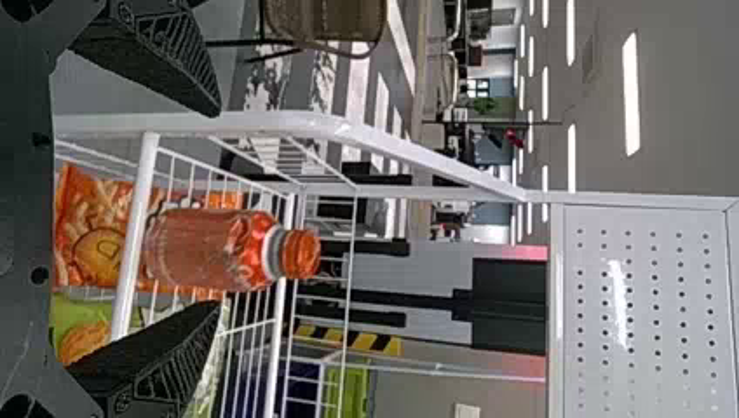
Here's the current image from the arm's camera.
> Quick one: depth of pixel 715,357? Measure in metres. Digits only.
0.38
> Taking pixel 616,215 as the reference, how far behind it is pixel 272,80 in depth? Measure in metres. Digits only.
1.76
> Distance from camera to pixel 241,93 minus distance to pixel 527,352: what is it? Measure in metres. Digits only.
0.62
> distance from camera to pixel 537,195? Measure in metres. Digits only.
0.45
